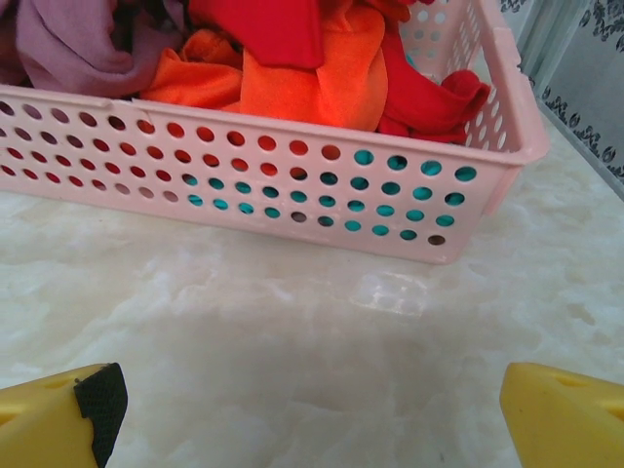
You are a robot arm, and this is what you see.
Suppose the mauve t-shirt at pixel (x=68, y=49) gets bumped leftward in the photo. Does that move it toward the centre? no
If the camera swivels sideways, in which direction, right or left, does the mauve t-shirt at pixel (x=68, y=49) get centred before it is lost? left
